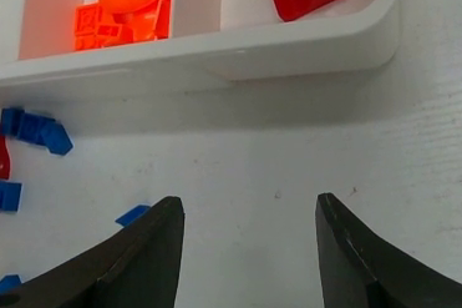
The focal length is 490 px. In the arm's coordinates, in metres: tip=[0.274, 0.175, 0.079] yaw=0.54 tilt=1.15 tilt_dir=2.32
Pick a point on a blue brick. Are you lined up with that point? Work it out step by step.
Blue brick: at (3, 197)
Spot straight below the gripper: (315, 218)
Error right in the image ≈ -0.175 m
Error up in the image ≈ 0.017 m
Image right, in the arm's axes = (cos(yaw), sin(yaw)) = (cos(0.54), sin(0.54)) = (0.858, 0.514)
Image up, in the arm's axes = (-sin(yaw), cos(yaw)) = (-0.514, 0.858)
Move = error right × image right + error up × image up = -0.175 × (0.858, 0.514) + 0.017 × (-0.514, 0.858) = (-0.159, -0.075) m
Target = tip + move = (0.274, 0.175) + (-0.159, -0.075) = (0.115, 0.100) m
Length of the move = √((-0.159)² + (-0.075)²) = 0.176 m
Lined up (within 0.02 m)? 0.176 ≥ 0.02, so no
